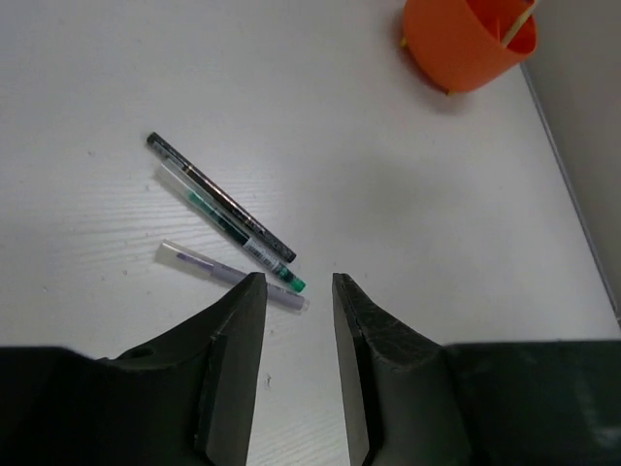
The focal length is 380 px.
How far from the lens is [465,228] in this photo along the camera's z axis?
1.417ft

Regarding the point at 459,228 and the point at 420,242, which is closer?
the point at 420,242

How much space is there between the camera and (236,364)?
0.096 m

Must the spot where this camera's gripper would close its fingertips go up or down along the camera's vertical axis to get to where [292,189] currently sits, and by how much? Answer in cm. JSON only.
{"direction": "up", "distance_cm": 5.8}

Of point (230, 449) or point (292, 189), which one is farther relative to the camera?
point (292, 189)

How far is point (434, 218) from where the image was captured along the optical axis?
40.9 centimetres

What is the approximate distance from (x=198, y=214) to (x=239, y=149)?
6.8 centimetres

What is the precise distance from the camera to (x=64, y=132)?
0.247 meters

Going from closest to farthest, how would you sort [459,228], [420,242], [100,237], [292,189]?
[100,237] < [292,189] < [420,242] < [459,228]

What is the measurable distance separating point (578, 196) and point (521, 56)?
342 millimetres

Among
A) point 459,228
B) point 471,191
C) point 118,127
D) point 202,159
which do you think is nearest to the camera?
point 118,127

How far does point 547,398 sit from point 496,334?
430mm

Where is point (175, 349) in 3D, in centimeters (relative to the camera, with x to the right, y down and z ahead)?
(-2.8, 2.2, 7.6)

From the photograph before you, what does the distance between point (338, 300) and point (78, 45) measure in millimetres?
276

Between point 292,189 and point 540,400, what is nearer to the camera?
point 540,400

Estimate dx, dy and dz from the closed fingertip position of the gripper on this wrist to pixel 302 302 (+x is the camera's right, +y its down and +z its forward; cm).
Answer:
(-0.3, 3.3, 14.5)

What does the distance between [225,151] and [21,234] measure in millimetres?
147

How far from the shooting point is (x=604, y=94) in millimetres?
590

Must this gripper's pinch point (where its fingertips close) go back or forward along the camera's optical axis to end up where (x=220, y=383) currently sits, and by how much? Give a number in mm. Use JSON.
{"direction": "back", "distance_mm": 69}

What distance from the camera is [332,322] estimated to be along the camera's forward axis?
0.310 m

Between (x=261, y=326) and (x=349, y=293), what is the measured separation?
0.043m

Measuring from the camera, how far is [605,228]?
2.010 ft

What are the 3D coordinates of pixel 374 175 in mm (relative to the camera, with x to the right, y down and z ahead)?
(61, -63, 380)

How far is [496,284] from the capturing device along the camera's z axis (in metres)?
0.433

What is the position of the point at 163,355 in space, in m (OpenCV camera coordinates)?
(-0.028, 0.022, 0.070)

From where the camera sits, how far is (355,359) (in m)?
0.078

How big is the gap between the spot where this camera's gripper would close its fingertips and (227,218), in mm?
147
